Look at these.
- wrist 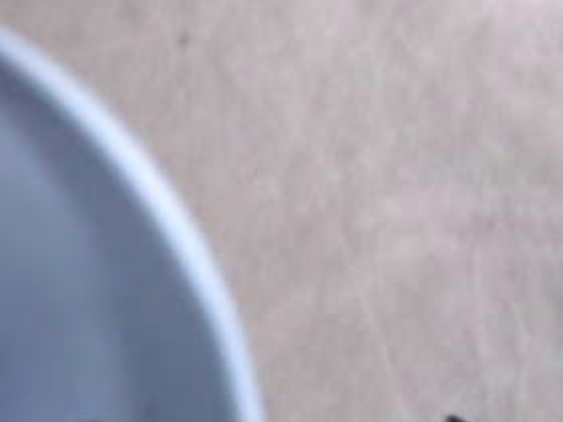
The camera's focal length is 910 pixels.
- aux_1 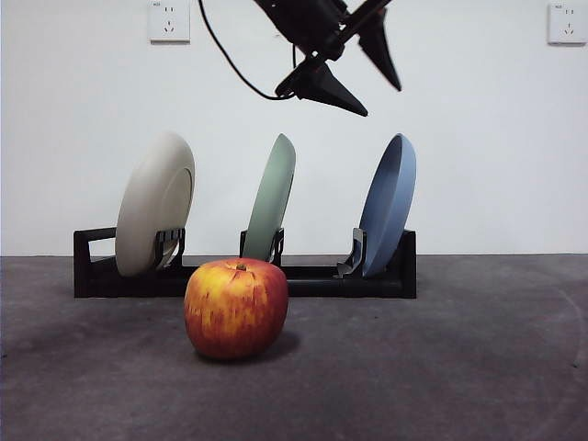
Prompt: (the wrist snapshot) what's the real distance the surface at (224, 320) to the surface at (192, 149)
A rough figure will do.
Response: 24 cm

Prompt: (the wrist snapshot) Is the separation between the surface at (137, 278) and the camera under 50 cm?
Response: Yes

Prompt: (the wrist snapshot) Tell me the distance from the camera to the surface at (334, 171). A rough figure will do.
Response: 47 cm

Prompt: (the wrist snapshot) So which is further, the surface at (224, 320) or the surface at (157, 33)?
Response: The surface at (157, 33)

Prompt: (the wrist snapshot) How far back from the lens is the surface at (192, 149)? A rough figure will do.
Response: 44 cm

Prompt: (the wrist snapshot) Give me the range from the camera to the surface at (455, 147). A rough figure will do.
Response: 52 cm

